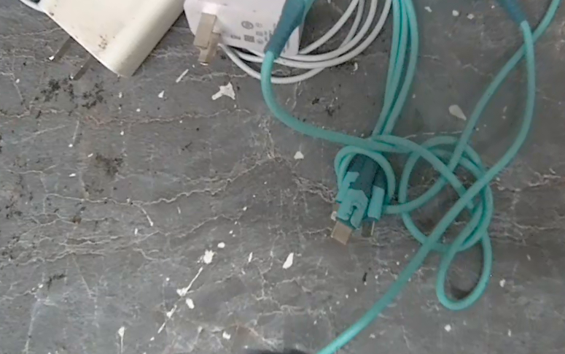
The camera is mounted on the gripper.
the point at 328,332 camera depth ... 22.1 centimeters
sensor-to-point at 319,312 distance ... 22.3 centimeters
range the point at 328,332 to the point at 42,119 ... 16.5 centimeters
